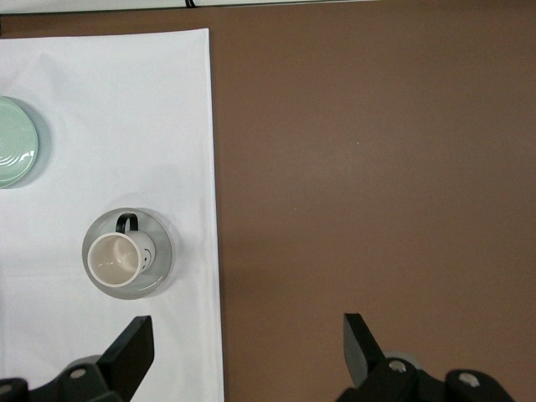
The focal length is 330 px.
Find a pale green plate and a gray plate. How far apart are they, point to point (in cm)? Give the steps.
Pale green plate: at (12, 155), depth: about 63.9 cm
Gray plate: at (160, 249), depth: about 64.3 cm
Difference in the image plane: about 34.9 cm
Depth difference = 64.3 - 63.9 = 0.4 cm
Total distance = sqrt(difference in the image plane^2 + depth difference^2) = sqrt(34.9^2 + 0.4^2) = 34.9 cm
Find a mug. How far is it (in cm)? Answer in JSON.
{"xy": [113, 258], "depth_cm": 64.0}
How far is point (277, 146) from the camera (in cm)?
63.4
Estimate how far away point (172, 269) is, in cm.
65.0
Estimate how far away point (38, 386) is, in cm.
66.7
